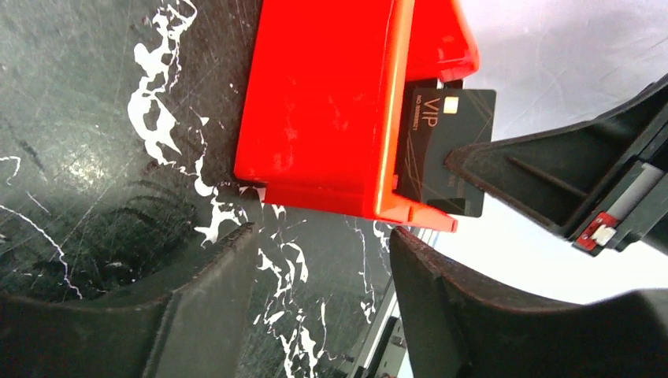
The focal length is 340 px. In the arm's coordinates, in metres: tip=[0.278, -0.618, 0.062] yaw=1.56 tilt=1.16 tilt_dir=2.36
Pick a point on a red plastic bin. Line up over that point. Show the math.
Red plastic bin: pixel (335, 61)
Going straight down, the gripper lands at: (248, 219)
Offset right in the picture ≈ -0.002 m
Offset up in the picture ≈ 0.071 m
Picture right, in the arm's axes = (cos(yaw), sin(yaw)) = (cos(1.56), sin(1.56)) = (0.011, 1.000)
Picture up, in the arm's axes = (-sin(yaw), cos(yaw)) = (-1.000, 0.011)
Move = offset right * picture right + offset up * picture up = -0.002 * (0.011, 1.000) + 0.071 * (-1.000, 0.011) = (-0.071, -0.001) m
New position = tip + move = (0.278, -0.618) + (-0.071, -0.001) = (0.207, -0.619) m
Distance to move = sqrt((-0.071)^2 + (-0.001)^2) = 0.071 m
Lined up before the move (within 0.02 m)? 0.071 >= 0.02, so no
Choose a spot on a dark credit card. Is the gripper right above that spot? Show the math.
Dark credit card: pixel (448, 120)
Going straight down, the gripper lands at: (248, 219)
Offset right in the picture ≈ 0.123 m
Offset up in the picture ≈ 0.053 m
Picture right, in the arm's axes = (cos(yaw), sin(yaw)) = (cos(1.56), sin(1.56)) = (0.011, 1.000)
Picture up, in the arm's axes = (-sin(yaw), cos(yaw)) = (-1.000, 0.011)
Move = offset right * picture right + offset up * picture up = 0.123 * (0.011, 1.000) + 0.053 * (-1.000, 0.011) = (-0.052, 0.124) m
New position = tip + move = (0.278, -0.618) + (-0.052, 0.124) = (0.226, -0.494) m
Distance to move = sqrt((-0.052)^2 + 0.124^2) = 0.134 m
Lined up (within 0.02 m)? 0.134 >= 0.02, so no
